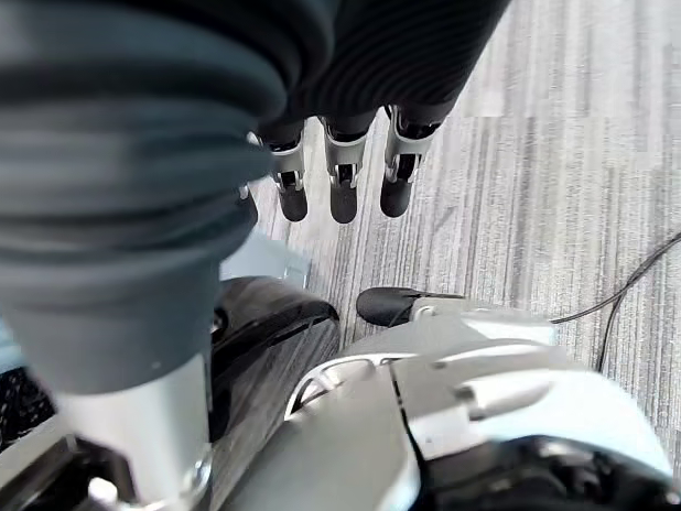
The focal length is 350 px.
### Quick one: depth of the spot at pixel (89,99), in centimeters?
3.8

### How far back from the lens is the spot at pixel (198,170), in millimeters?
47

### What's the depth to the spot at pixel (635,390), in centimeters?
54.8

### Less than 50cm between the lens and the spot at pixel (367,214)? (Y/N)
N.

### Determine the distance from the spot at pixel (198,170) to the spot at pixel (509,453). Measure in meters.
0.081

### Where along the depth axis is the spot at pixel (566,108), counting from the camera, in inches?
24.6

